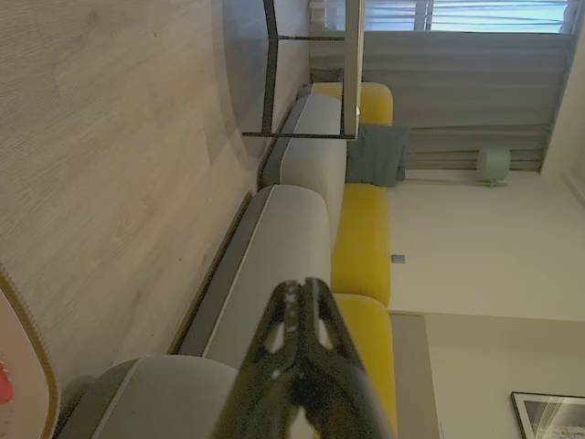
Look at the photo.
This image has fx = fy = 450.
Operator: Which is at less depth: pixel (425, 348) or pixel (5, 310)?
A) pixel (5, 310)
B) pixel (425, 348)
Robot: A
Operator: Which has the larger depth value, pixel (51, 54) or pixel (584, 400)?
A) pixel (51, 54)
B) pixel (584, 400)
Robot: B
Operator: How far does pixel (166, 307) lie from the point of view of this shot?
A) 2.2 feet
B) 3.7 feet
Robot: B
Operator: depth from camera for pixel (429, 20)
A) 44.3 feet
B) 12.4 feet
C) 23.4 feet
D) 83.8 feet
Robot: B
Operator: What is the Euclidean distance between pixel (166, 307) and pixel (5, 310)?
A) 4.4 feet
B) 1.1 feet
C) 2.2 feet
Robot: C
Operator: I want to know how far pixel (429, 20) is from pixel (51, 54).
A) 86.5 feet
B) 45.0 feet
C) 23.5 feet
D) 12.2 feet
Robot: D
